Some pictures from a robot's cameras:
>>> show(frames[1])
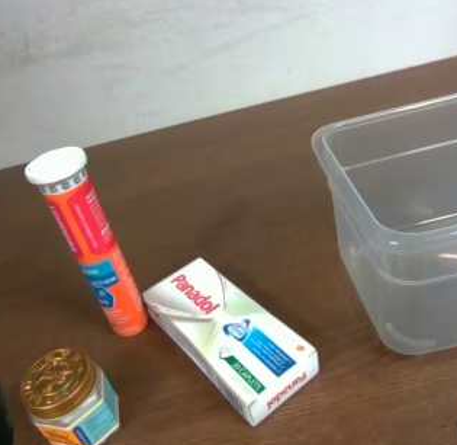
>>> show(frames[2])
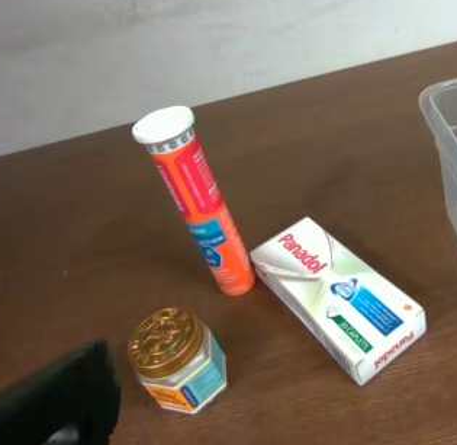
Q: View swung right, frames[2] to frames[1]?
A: yes
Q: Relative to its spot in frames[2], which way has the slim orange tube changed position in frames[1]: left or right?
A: left
